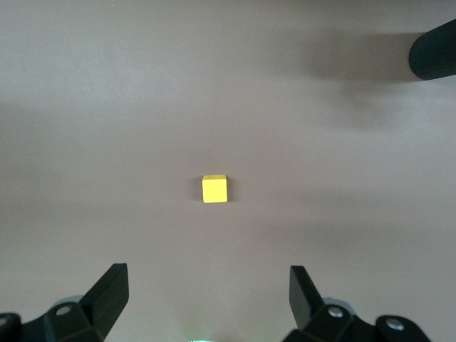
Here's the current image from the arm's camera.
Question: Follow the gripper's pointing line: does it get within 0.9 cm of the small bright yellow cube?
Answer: nope

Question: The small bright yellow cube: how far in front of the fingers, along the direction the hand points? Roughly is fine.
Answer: The small bright yellow cube is 40 cm ahead.

